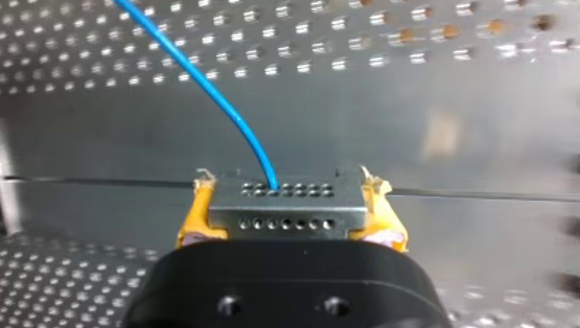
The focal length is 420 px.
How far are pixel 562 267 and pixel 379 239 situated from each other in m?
0.146

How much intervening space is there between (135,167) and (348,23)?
17.7cm

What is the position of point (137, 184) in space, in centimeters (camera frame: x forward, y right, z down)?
(30.1, -10.8, 1.5)

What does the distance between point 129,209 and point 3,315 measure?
0.220m

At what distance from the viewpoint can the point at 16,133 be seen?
13.25 inches

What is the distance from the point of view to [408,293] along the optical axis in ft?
0.248

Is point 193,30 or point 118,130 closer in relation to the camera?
point 193,30

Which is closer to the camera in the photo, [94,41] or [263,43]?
[263,43]

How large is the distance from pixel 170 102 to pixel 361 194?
187 mm

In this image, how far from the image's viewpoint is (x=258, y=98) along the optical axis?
250mm

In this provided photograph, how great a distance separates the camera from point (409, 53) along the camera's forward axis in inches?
8.36

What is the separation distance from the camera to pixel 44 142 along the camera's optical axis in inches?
12.87

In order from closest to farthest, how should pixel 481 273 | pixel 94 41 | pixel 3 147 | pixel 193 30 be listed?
pixel 481 273
pixel 193 30
pixel 94 41
pixel 3 147

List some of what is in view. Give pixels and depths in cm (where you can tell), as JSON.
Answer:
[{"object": "blue cable", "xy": [205, 84]}, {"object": "metal connector", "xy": [285, 198], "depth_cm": 12.0}]

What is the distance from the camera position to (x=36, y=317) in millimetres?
386

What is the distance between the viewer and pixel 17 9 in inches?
11.97

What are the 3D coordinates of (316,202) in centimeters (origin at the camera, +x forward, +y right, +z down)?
(11.8, 0.7, 1.1)

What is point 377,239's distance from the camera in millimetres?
117
